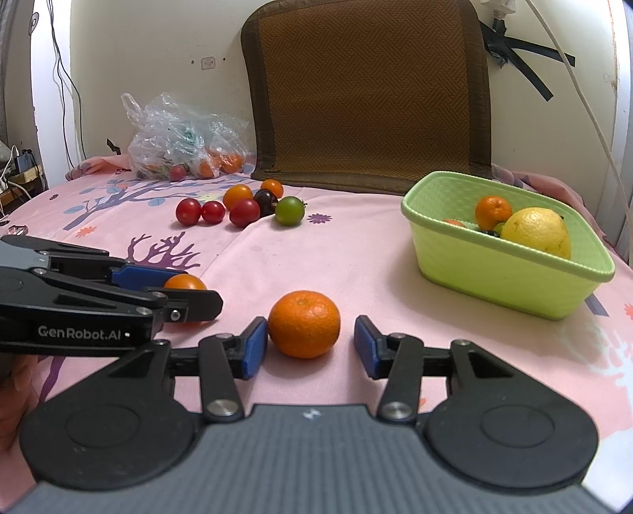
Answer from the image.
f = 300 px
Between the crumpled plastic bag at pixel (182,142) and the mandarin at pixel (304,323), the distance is 44 cm.
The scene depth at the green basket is 16 cm.
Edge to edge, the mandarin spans 4 cm.
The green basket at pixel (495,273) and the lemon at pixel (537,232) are 5 cm apart.
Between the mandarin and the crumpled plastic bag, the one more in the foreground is the mandarin.
